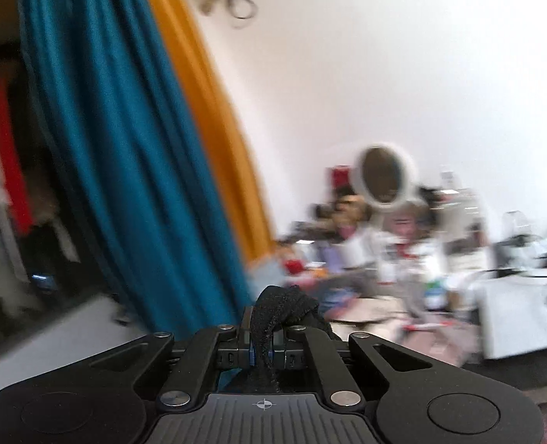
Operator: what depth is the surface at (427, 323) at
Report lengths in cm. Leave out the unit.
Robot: 66.0
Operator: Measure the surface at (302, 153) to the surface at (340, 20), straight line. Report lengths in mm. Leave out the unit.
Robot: 538
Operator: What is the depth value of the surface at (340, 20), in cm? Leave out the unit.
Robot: 82.9
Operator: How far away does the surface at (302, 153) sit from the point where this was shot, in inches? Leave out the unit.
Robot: 42.0
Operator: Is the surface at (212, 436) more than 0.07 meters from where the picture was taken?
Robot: nope
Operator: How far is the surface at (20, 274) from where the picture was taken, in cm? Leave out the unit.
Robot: 139.9
